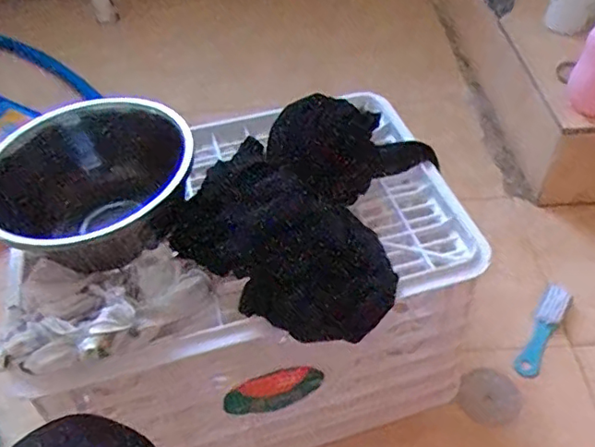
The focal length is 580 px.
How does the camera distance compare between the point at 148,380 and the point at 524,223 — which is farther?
the point at 524,223

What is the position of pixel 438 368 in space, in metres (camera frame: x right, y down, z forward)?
(0.173, 0.178, 0.707)

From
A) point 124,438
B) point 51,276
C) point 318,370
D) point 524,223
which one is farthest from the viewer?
point 524,223

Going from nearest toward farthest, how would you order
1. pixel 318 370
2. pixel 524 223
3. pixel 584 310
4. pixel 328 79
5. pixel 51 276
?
1. pixel 51 276
2. pixel 318 370
3. pixel 584 310
4. pixel 524 223
5. pixel 328 79

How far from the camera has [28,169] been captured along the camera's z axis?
0.628 meters

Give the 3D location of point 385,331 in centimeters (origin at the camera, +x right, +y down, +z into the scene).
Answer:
(9.2, 11.3, 60.8)

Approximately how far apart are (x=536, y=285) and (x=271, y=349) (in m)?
0.509

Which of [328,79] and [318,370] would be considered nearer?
[318,370]

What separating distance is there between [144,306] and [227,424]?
0.212 metres

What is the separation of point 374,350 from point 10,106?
856mm

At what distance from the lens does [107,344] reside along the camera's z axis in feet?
1.586

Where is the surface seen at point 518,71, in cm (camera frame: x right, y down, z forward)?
(42.1, -28.9, 108.3)

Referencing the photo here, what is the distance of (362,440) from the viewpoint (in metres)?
0.736

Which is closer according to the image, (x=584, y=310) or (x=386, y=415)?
(x=386, y=415)

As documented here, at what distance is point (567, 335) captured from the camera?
81.7 centimetres

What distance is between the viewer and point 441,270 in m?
0.565

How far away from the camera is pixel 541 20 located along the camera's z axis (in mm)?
1077

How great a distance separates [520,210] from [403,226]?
455 mm

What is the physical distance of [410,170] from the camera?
2.229 ft

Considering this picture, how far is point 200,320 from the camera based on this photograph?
55.0cm

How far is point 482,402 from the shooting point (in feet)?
2.501

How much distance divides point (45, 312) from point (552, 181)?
2.670 feet

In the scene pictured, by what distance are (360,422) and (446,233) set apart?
0.887 feet
